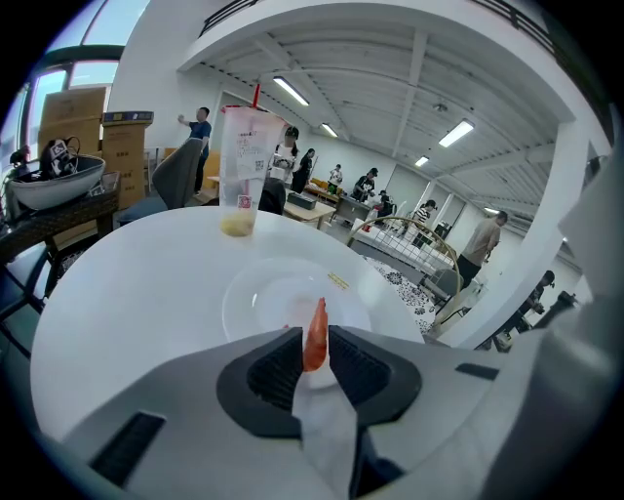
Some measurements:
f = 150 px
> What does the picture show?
A gripper holds a small orange-red item over a white plate on a round white table, with people standing around a large white room behind it.
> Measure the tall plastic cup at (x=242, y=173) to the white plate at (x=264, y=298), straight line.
Estimated: 0.16 meters.
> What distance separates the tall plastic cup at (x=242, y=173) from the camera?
Approximately 0.16 meters.
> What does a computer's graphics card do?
It produces the images that are shown on the screen.
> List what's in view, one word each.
Gripper, plate, cup, table, people, boxes, chair, lights, basket, pillar
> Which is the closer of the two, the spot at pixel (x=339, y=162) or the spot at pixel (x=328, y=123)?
The spot at pixel (x=328, y=123) sits closer.
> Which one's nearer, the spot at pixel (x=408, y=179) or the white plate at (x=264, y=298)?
The white plate at (x=264, y=298) sits closer.
